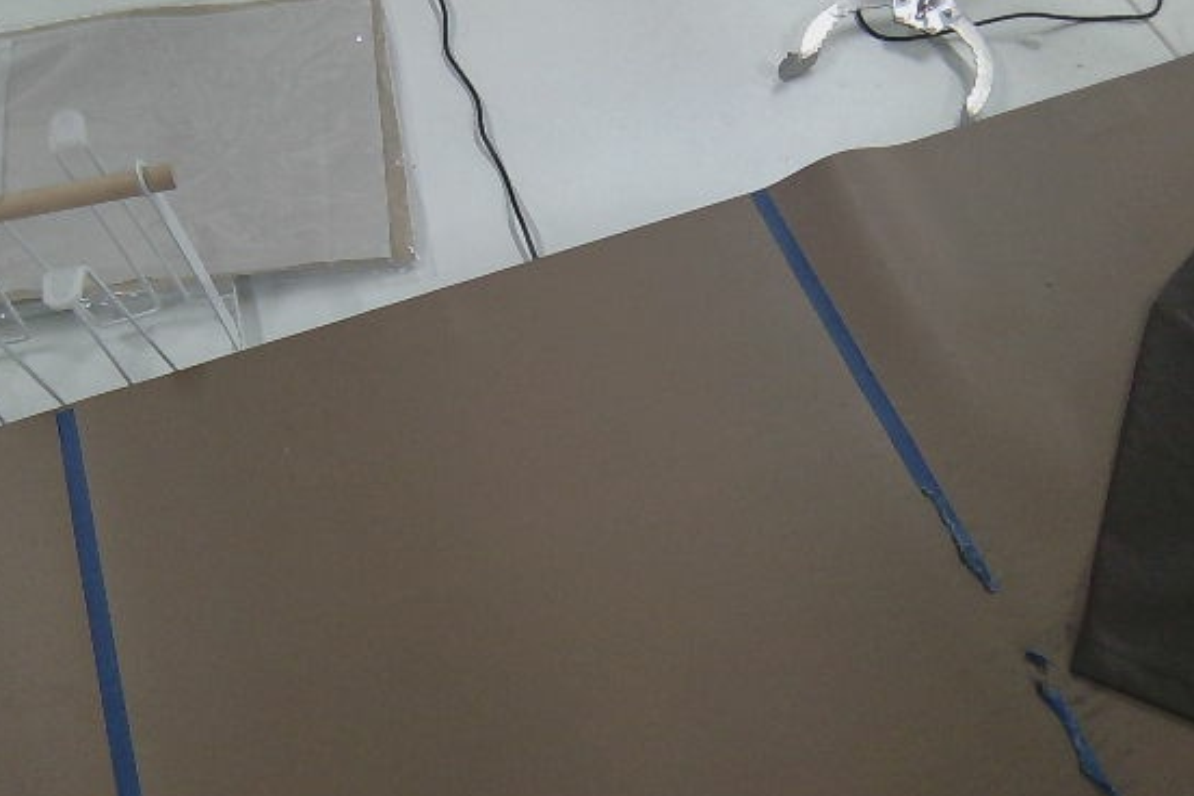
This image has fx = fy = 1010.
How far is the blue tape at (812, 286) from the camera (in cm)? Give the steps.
Actual size ≈ 25.4 cm
Edge pixels: (757, 192), (991, 592)
Size in pixels = √((991 − 757)² + (592 − 192)²) = 463 px
Distance from the camera = focal length × actual size ÷ size in pixels = 1010 × 25.4 ÷ 463 = 55.4 cm
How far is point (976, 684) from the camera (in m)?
0.461
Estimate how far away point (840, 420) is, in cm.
52.0
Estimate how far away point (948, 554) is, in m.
0.488
